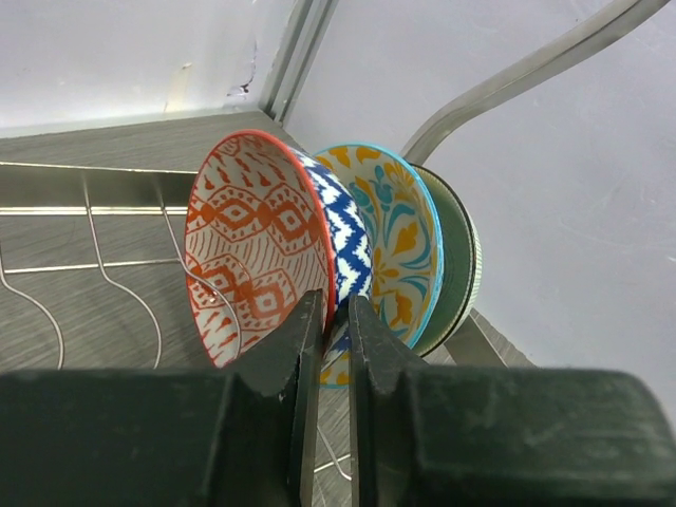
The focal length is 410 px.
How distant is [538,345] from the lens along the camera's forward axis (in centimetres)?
44.0

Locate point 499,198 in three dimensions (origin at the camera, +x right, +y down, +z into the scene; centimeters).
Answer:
(16.0, -5.7, 41.3)

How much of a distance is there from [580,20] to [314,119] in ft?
0.944

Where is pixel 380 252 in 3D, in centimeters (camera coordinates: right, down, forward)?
(2.4, -0.1, 23.7)

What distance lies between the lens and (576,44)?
198mm

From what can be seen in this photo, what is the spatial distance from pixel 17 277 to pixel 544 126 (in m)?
0.410

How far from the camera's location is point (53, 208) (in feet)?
0.700

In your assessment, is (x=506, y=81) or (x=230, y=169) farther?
(x=506, y=81)

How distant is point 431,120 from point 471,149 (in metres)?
0.167

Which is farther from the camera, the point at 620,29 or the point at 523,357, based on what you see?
the point at 523,357

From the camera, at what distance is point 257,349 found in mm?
92

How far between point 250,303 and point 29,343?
0.113 m

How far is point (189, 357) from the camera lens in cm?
23.9

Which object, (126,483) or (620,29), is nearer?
(126,483)

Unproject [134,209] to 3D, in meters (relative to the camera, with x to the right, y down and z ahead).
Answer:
(-0.117, -0.026, 0.237)

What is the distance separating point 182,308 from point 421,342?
0.488 ft

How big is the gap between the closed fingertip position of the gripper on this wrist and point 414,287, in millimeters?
78

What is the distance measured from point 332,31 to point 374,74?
7.1cm

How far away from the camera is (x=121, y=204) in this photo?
9.09 inches

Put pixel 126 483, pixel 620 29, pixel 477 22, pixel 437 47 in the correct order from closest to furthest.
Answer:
pixel 126 483 → pixel 620 29 → pixel 477 22 → pixel 437 47

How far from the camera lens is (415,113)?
0.433 meters

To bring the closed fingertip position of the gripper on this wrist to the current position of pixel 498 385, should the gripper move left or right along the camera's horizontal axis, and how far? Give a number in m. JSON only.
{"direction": "right", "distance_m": 0.016}

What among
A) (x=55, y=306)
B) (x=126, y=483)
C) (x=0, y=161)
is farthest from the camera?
(x=0, y=161)

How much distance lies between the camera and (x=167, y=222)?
0.279 metres

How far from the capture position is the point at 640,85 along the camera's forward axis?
0.321 m

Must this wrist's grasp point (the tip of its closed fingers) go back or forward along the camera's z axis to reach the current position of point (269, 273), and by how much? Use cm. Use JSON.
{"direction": "forward", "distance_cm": 5.8}

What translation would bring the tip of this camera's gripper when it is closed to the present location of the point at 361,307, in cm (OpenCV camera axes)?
(0.9, -0.1, -2.3)
